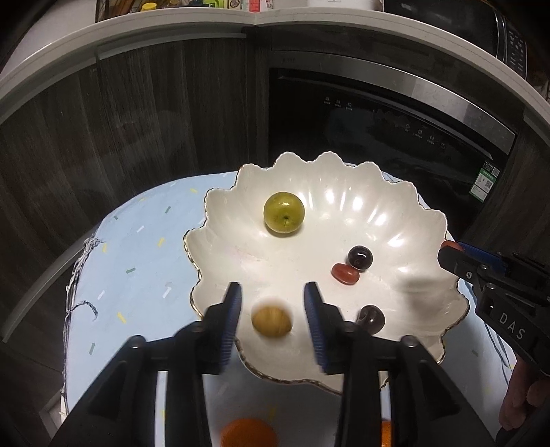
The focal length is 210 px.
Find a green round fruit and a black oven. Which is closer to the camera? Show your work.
Green round fruit: at (284, 213), depth ≈ 23.3 cm
Black oven: at (378, 130), depth ≈ 37.2 cm
Compare the depths: 23.3 < 37.2
Closer to the camera: green round fruit
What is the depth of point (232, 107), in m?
0.475
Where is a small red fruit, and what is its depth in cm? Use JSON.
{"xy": [344, 273], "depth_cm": 20.6}
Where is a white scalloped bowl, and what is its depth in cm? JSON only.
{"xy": [344, 213], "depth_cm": 27.6}
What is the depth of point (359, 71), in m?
0.307
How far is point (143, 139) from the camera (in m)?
0.341
